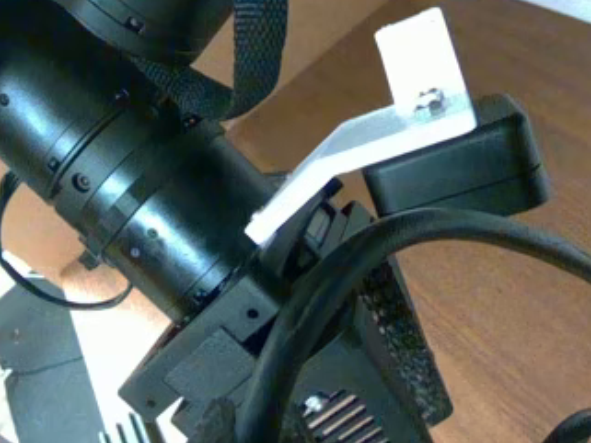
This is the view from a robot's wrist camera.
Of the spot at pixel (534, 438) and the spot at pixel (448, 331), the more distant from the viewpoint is the spot at pixel (448, 331).
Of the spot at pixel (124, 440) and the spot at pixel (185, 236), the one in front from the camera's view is the spot at pixel (185, 236).
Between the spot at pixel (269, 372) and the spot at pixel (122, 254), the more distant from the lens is the spot at pixel (122, 254).
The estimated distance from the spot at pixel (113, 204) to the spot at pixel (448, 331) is 51.6 centimeters.
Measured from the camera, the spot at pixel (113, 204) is 16.6 centimeters away.
